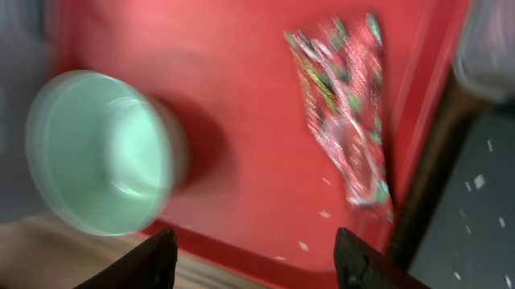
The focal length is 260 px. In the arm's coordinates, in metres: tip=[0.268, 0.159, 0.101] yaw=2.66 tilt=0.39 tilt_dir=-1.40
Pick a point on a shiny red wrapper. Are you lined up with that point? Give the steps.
Shiny red wrapper: at (346, 120)
Where the gripper would land: (289, 174)
Error right in the picture ≈ 0.038 m
Error up in the picture ≈ 0.040 m
Picture right, in the arm's axes = (cos(yaw), sin(yaw)) = (cos(2.66), sin(2.66)) = (-0.886, 0.463)
Picture up, in the arm's axes = (-sin(yaw), cos(yaw)) = (-0.463, -0.886)
Move = error right × picture right + error up × picture up = 0.038 × (-0.886, 0.463) + 0.040 × (-0.463, -0.886) = (-0.052, -0.018) m
New position = tip + move = (0.268, 0.159) + (-0.052, -0.018) = (0.216, 0.141) m
Length of the move = √((-0.052)² + (-0.018)²) = 0.055 m
Lined up (within 0.02 m)? 0.055 ≥ 0.02, so no
